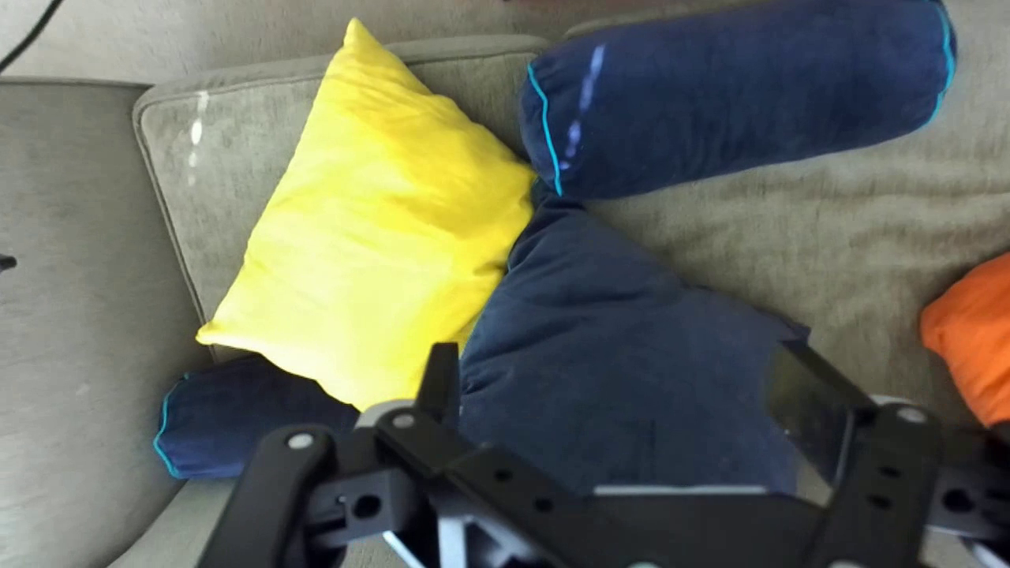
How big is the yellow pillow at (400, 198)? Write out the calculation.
True size ≈ 36.0 cm
Opposite edges: (313, 378), (449, 100)
Size in pixels = √((449 − 313)² + (378 − 100)²) = 309 px
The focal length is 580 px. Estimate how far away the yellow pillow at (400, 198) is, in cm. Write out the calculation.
Distance = focal length × true size ÷ size in pixels = 580 × 36.0 ÷ 309 = 67.6 cm
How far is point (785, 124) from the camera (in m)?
0.578
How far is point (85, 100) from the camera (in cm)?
72.6
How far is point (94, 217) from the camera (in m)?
0.733
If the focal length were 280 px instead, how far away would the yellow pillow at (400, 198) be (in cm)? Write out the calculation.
Distance = focal length × true size ÷ size in pixels = 280 × 36.0 ÷ 309 = 32.6 cm
